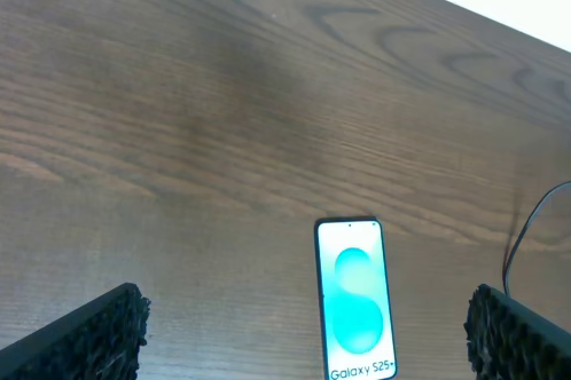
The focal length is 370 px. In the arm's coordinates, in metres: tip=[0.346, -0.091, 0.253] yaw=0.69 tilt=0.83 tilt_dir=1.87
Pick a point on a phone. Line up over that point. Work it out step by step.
Phone: pixel (359, 351)
Going straight down, the gripper lands at: (193, 290)
Error right in the picture ~ 0.159 m
Error up in the picture ~ -0.056 m
Picture right, in the arm's axes = (cos(yaw), sin(yaw)) = (cos(0.69), sin(0.69)) = (0.771, 0.637)
Picture up, in the arm's axes = (-sin(yaw), cos(yaw)) = (-0.637, 0.771)
Move = error right * picture right + error up * picture up = 0.159 * (0.771, 0.637) + (-0.056) * (-0.637, 0.771) = (0.158, 0.058) m
Target = tip + move = (0.346, -0.091) + (0.158, 0.058) = (0.504, -0.033) m
Distance to move = sqrt(0.158**2 + 0.058**2) = 0.168 m
Already lined up (within 0.02 m)? 0.168 >= 0.02, so no
